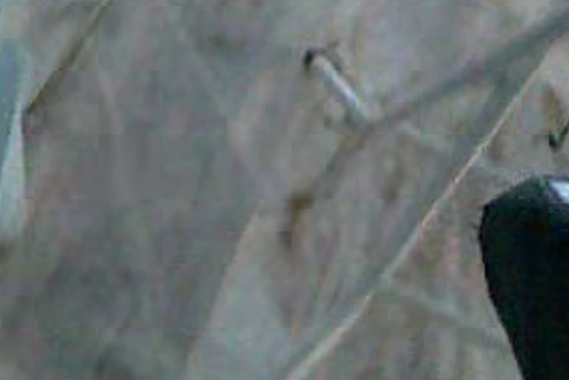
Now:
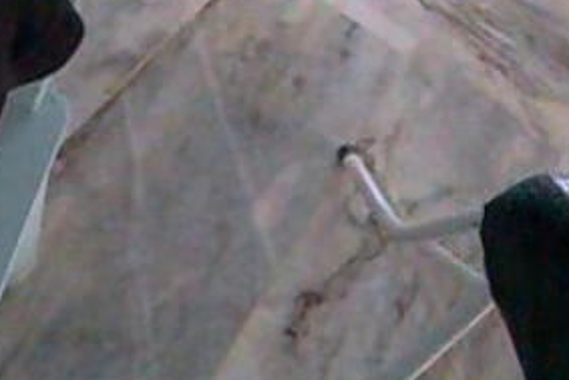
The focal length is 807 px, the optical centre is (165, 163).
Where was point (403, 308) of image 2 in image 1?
[390, 194]
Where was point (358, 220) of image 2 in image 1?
[335, 119]
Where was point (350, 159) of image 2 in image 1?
[317, 63]
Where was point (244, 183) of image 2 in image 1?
[217, 104]
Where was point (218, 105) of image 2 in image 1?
[179, 34]
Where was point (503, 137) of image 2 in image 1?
[463, 17]
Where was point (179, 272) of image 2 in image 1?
[169, 198]
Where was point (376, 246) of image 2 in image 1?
[356, 140]
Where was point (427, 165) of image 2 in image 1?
[393, 56]
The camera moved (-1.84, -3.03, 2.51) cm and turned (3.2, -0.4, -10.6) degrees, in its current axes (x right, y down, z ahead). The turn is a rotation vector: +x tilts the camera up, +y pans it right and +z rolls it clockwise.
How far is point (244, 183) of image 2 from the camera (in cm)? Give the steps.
Same point in image 1: (217, 104)
Lens distortion: small
Without the rotation = (217, 104) rotated by (-3.2, 0.4, 10.6) degrees = (228, 160)
Parallax in y = 160 - 183 = -23 px
Pixels from centre = 160 - 163 = -3 px
Depth = (focal length · move down - pixels from centre · move ahead) / parallax = (807 · (-3.03) - (-3) · 2.51) / (-23) = (-2445.21 - (-7.53)) / (-23) = -2437.68 / (-23) = 106.0 cm
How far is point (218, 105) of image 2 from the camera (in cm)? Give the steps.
Same point in image 1: (179, 34)
Lens distortion: small
Without the rotation = (179, 34) rotated by (-3.2, 0.4, 10.6) degrees = (204, 85)
Parallax in y = 85 - 105 = -20 px
Pixels from centre = 85 - 163 = -78 px
Depth = (focal length · move down - pixels from centre · move ahead) / parallax = (807 · (-3.03) - (-78) · 2.51) / (-20) = (-2445.21 - (-195.78)) / (-20) = -2249.43 / (-20) = 112.5 cm
